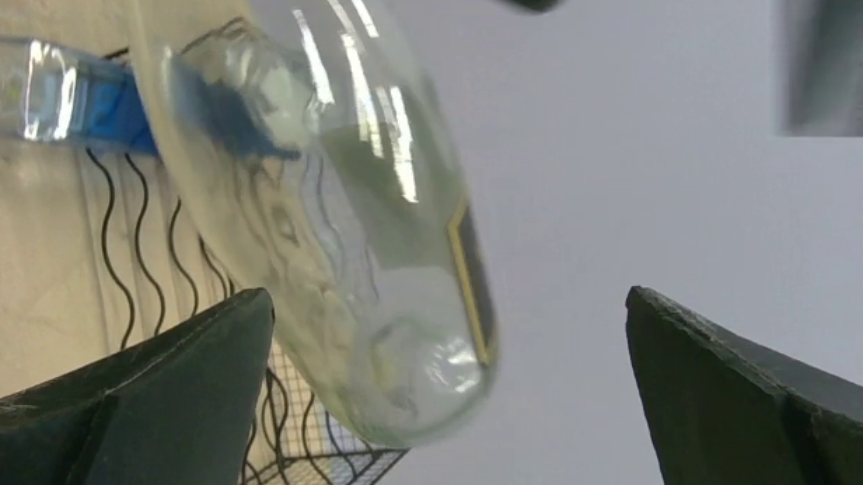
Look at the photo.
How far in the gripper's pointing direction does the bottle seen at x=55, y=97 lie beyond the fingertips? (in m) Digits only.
0.228

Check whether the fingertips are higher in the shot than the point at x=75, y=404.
yes

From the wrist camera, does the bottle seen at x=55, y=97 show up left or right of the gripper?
left

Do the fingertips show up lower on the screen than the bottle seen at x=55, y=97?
yes

